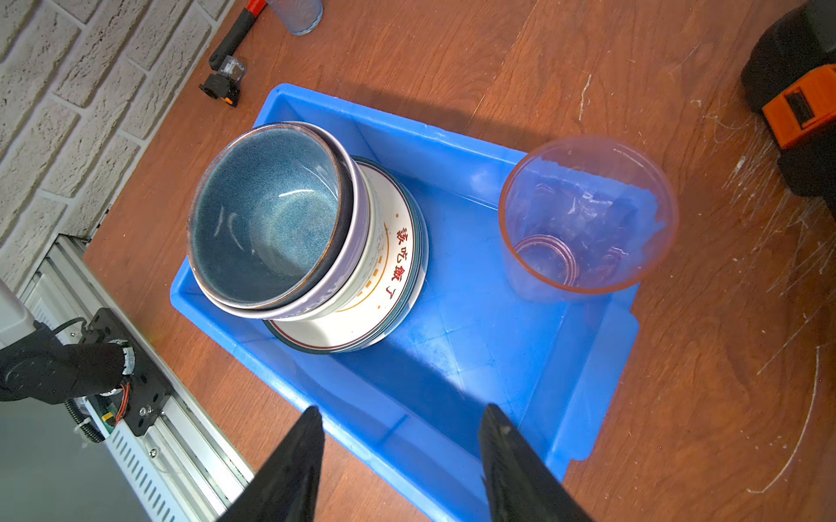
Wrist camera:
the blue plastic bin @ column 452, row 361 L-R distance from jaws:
5.4 cm to the right.
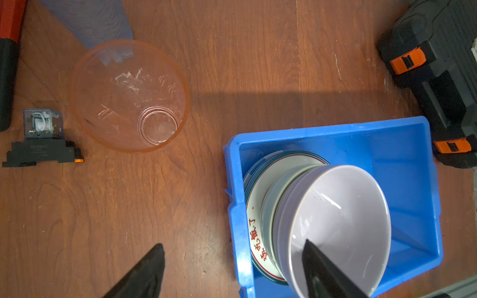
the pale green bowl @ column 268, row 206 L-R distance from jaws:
4.5 cm to the right.
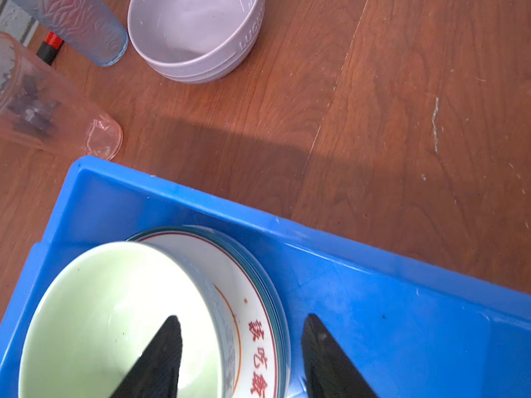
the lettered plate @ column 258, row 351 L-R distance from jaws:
1.5 cm to the right.
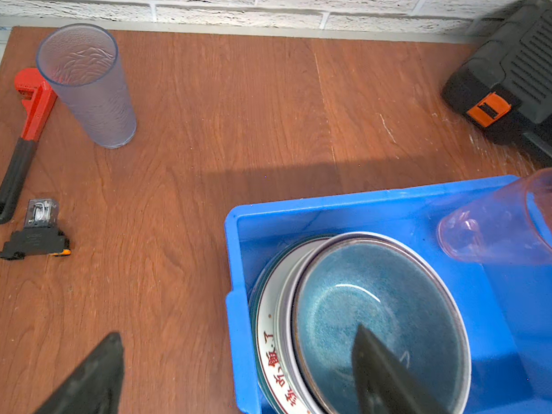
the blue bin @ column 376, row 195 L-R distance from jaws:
15.6 cm to the right.
